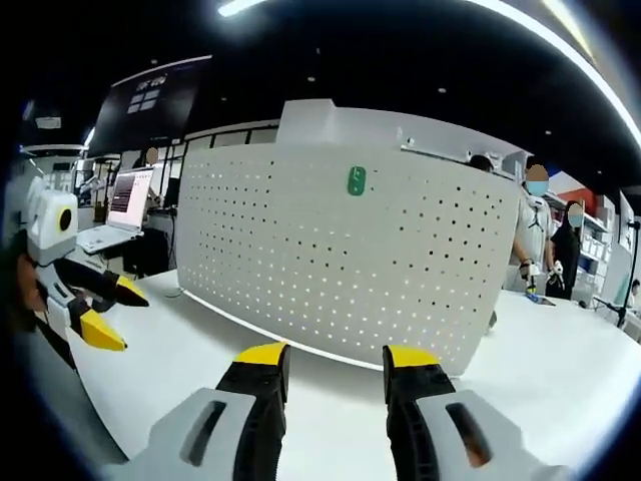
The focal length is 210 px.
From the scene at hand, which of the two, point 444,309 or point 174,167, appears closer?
point 444,309

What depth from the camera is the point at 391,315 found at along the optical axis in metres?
0.320

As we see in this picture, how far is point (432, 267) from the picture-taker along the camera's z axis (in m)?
0.293

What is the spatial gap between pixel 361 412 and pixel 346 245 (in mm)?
260

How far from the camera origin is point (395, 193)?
29.5 centimetres

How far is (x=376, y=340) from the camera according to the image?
33.3 centimetres

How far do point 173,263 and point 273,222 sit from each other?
252.4 centimetres

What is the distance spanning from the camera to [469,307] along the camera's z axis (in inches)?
11.10

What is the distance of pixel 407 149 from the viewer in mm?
2006

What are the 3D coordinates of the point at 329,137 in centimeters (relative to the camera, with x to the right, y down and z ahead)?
(-5.4, -149.4, 267.0)

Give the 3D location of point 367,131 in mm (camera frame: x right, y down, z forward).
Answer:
(477, -1588, 2628)

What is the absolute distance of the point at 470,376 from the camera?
0.302 m

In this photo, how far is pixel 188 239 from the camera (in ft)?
1.420

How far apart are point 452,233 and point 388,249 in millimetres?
102

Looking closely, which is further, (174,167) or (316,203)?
(174,167)

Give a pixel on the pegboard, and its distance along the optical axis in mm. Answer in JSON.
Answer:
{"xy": [341, 261], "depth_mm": 331}

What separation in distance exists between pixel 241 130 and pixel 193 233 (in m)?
4.145

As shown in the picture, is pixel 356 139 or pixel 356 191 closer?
pixel 356 191
